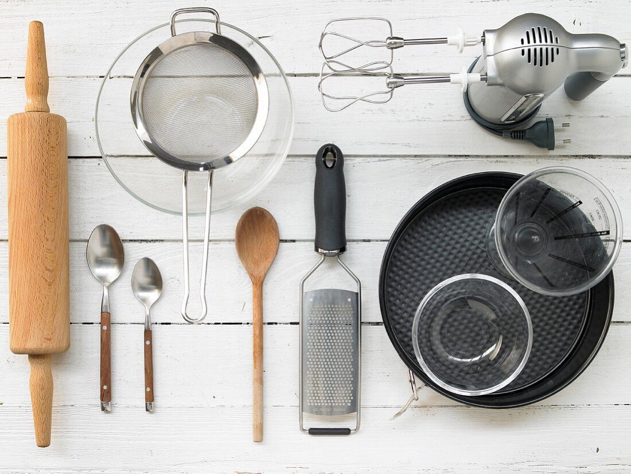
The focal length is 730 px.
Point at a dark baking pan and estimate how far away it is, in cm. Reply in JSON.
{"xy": [464, 250], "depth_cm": 81.8}
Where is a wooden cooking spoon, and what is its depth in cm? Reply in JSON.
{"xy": [257, 266], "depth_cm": 83.2}
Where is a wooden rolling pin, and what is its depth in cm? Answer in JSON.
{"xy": [38, 233], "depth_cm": 80.6}
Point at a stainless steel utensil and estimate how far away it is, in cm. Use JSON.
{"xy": [199, 114], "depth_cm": 78.3}
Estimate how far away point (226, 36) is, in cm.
78.9
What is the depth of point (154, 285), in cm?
84.0
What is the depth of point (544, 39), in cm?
70.2
